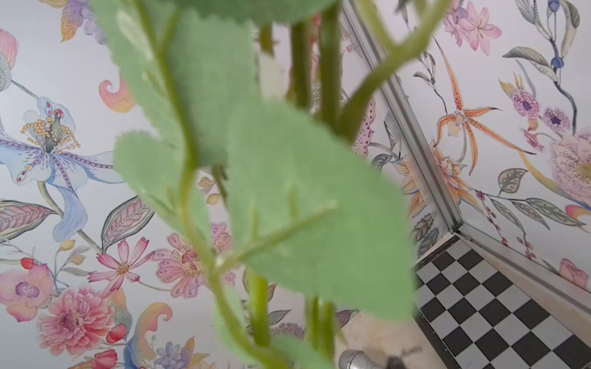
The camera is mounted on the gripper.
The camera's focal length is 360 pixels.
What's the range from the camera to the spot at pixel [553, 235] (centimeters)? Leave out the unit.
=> 49.7
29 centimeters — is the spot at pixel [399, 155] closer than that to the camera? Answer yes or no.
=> No.
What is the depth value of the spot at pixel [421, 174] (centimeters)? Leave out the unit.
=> 73.5
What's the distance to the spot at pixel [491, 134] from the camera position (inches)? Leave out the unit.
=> 19.5
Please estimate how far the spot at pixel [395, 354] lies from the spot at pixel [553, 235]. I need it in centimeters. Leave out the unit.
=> 31.8
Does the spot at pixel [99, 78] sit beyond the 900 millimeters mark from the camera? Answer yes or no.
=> No.
